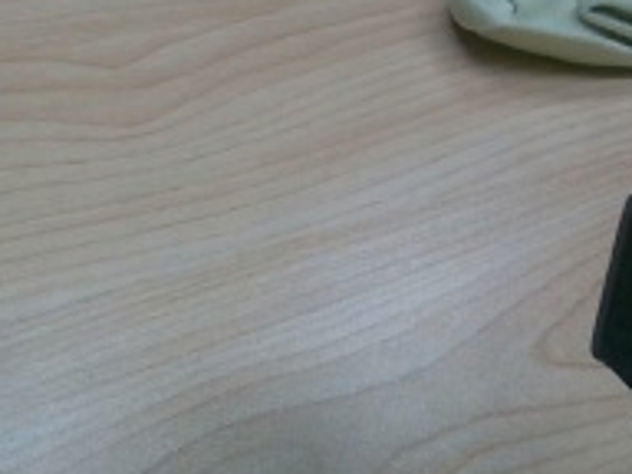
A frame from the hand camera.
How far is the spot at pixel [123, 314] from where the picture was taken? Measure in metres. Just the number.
0.143
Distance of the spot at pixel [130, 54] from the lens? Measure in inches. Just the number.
7.8
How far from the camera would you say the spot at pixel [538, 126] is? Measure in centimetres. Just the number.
20.9
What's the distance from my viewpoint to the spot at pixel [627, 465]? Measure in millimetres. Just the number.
144
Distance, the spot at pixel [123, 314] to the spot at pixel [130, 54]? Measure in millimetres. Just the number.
90
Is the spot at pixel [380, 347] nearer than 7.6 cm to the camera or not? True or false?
False.
